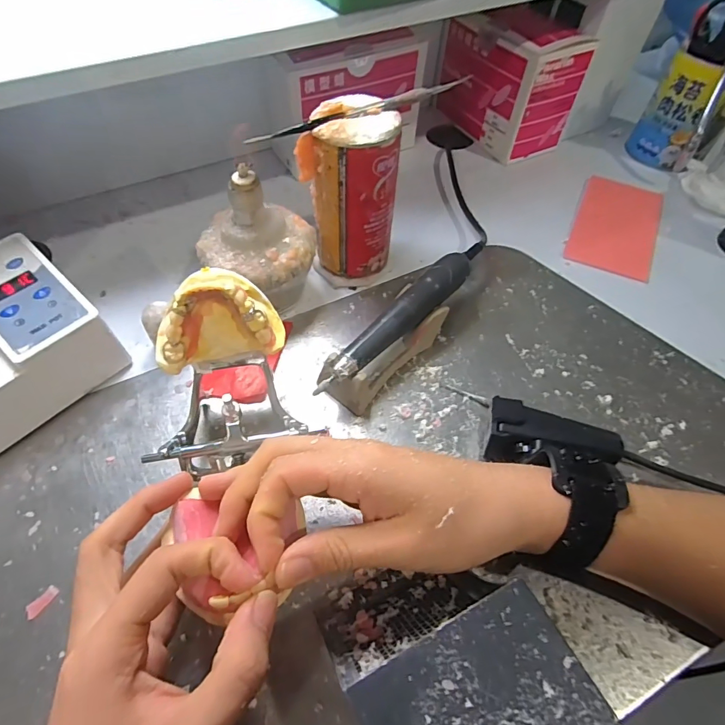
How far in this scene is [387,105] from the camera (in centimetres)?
30.3

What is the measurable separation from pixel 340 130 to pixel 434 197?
0.699 feet

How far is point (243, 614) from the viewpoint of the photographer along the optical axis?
16.9 centimetres

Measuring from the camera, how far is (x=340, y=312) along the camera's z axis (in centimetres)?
36.8

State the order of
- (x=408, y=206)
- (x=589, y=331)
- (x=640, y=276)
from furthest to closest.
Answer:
(x=408, y=206) → (x=640, y=276) → (x=589, y=331)

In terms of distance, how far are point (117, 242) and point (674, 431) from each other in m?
0.510

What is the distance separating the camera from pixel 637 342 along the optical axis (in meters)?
0.360

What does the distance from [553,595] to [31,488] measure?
1.105 ft

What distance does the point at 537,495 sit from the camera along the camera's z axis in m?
0.201

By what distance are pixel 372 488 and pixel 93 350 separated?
9.34 inches

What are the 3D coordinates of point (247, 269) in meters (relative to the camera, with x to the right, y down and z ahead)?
(-0.086, -0.068, 0.311)

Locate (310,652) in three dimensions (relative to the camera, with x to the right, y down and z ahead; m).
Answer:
(-0.028, 0.157, 0.221)

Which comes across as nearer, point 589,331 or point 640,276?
point 589,331

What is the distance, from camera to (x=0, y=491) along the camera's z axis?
0.267 meters

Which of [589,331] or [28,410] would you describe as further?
[589,331]

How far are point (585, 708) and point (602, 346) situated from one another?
0.273 meters

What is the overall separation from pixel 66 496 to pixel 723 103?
2.250ft

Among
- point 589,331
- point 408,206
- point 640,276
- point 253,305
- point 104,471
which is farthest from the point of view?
point 408,206

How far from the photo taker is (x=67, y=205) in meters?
0.453

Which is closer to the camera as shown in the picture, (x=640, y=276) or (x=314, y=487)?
(x=314, y=487)

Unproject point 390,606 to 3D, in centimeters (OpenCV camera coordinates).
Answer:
(1.5, 13.3, 22.6)

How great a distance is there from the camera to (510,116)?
0.480 metres

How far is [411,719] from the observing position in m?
0.143
